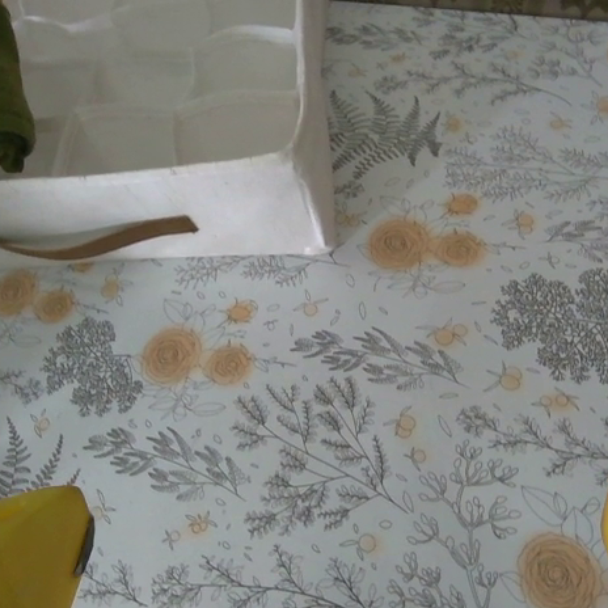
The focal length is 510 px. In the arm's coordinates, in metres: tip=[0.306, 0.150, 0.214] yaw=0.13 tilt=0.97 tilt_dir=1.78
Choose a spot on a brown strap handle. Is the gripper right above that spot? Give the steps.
Brown strap handle: at (72, 249)
Spot straight below the gripper: (392, 572)
Error right in the image ≈ -0.191 m
Error up in the image ≈ 0.188 m
Image right, in the arm's axes = (cos(yaw), sin(yaw)) = (cos(0.13), sin(0.13)) = (0.992, 0.130)
Image up, in the arm's axes = (-sin(yaw), cos(yaw)) = (-0.130, 0.992)
Move = error right × image right + error up × image up = -0.191 × (0.992, 0.130) + 0.188 × (-0.130, 0.992) = (-0.214, 0.162) m
Target = tip + move = (0.306, 0.150) + (-0.214, 0.162) = (0.092, 0.312) m
Distance to move = √((-0.214)² + 0.162²) = 0.268 m
Lined up (within 0.02 m)? 0.268 ≥ 0.02, so no
